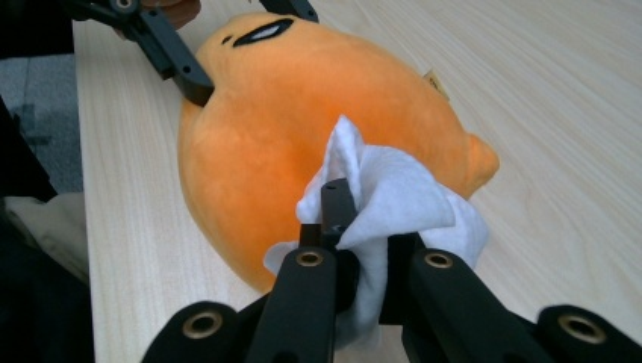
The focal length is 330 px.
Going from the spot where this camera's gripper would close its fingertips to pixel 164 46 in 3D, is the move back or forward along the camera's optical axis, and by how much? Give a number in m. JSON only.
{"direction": "forward", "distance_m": 0.019}

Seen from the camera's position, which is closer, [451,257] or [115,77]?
[451,257]

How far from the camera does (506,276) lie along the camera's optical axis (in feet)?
0.567

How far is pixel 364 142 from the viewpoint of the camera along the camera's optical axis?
0.107 metres

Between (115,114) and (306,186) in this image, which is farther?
(115,114)

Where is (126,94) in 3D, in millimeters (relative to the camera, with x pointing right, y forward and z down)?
(-152, 256, -68)

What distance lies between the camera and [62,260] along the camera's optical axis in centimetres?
25.7

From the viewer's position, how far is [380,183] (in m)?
0.085

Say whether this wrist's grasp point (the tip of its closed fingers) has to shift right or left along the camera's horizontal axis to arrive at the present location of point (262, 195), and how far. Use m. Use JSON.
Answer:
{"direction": "left", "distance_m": 0.028}

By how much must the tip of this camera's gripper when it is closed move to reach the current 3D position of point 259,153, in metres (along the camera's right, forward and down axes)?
(-0.032, 0.013, -0.017)

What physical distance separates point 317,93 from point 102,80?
228 mm

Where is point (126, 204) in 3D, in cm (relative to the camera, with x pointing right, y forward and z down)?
(-11.8, 19.9, 1.4)

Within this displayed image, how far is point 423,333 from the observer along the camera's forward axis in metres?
0.064

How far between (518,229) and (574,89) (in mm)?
147

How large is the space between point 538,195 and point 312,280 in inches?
7.64

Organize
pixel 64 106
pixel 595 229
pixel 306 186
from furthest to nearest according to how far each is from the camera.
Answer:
1. pixel 64 106
2. pixel 595 229
3. pixel 306 186

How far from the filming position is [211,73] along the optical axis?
5.64 inches

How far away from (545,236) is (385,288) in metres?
0.156

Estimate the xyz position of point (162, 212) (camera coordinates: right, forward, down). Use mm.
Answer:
(-94, 196, 19)

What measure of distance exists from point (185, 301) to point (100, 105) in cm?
17.6

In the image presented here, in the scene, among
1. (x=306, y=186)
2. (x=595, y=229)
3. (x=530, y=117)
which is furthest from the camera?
(x=530, y=117)

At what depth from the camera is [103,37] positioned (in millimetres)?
301

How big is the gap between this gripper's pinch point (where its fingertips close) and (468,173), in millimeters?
47

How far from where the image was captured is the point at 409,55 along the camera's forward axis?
0.282m

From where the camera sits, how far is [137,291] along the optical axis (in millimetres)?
169

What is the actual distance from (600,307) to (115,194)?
275mm
